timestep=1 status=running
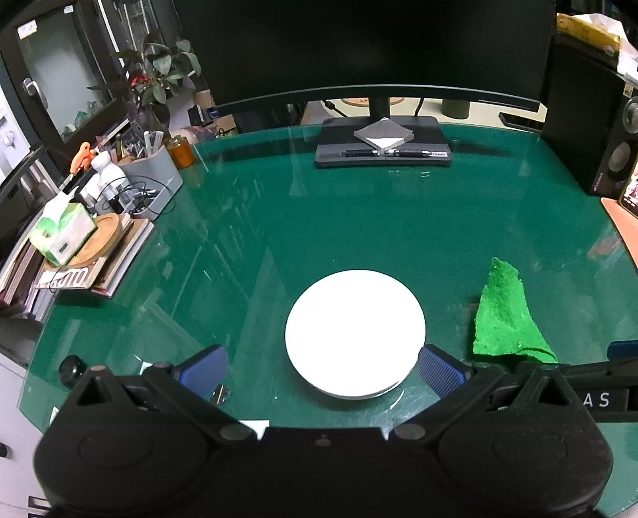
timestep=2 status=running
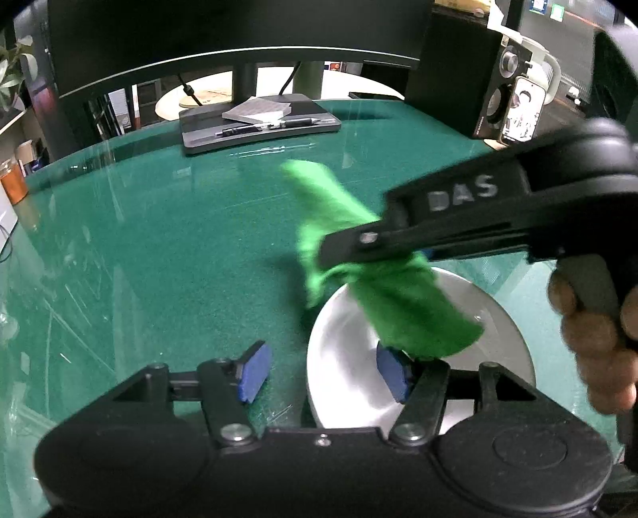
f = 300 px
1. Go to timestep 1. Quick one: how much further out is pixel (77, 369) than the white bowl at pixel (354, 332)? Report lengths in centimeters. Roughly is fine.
5
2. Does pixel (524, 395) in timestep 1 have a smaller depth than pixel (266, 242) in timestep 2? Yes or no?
Yes
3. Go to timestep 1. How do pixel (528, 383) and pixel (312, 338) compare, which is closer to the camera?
pixel (528, 383)
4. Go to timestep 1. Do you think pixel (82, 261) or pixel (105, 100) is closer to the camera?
pixel (82, 261)
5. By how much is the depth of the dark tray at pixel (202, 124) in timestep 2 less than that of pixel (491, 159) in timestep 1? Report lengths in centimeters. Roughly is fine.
6
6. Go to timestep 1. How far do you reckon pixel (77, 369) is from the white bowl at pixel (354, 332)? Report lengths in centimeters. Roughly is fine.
35
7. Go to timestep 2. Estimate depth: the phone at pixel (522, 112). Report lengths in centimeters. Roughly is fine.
42
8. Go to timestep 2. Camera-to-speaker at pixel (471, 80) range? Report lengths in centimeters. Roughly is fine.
40
